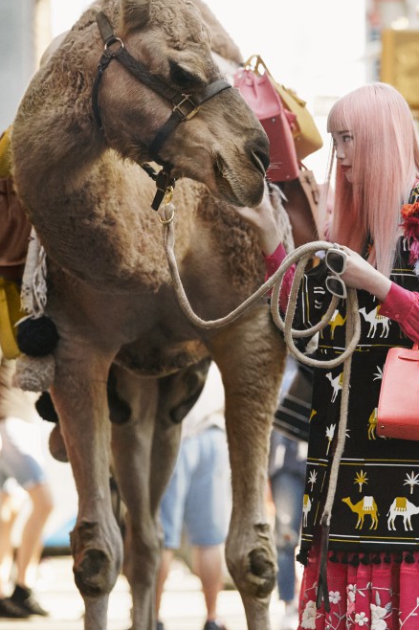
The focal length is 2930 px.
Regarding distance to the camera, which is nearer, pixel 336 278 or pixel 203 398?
pixel 336 278

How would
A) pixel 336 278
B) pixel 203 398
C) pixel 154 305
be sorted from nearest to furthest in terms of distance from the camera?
1. pixel 336 278
2. pixel 154 305
3. pixel 203 398

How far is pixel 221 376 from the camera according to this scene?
405 inches

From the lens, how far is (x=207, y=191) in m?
10.4

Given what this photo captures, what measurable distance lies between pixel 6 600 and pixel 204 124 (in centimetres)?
1111

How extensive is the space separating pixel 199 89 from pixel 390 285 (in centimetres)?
98

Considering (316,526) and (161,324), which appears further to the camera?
(161,324)

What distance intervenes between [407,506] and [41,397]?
11.8 ft

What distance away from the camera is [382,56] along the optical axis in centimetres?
2037

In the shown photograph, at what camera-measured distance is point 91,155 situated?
9.09 m

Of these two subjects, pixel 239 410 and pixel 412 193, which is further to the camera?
pixel 239 410

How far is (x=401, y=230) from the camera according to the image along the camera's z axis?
827 centimetres

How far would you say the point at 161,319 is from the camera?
10.3 metres

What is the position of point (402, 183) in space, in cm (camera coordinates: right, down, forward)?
(55, -37, 830)

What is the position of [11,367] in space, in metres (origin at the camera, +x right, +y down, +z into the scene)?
(-1.31, 0.35, 19.38)

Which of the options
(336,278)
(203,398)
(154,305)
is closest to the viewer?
(336,278)

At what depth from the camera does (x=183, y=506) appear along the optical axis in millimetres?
18068

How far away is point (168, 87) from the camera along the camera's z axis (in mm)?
8587

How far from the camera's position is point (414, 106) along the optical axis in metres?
20.0

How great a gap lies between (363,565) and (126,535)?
13.7ft

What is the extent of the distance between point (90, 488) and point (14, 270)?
1.05m

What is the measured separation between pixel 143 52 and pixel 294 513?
10602 millimetres

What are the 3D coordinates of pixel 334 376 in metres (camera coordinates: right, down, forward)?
(0.37, 0.18, 8.56)
